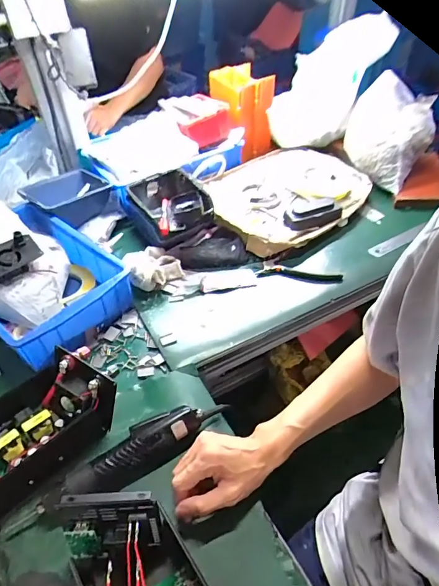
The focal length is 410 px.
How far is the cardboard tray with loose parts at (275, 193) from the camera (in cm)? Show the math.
Opposite edges: (225, 226), (352, 167)
Real size across the view ≈ 27.7 cm
Size in pixels = √((352 − 225)² + (226 − 167)²) = 140 px
Distance = focal length × real size / size in pixels = 410 × 27.7 / 140 = 81.1 cm
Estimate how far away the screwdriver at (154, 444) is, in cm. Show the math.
Opposite edges: (75, 495), (220, 404)
Real size across the view ≈ 21.3 cm
Size in pixels = √((220 − 75)² + (495 − 404)²) = 171 px
Distance = focal length × real size / size in pixels = 410 × 21.3 / 171 = 51.1 cm
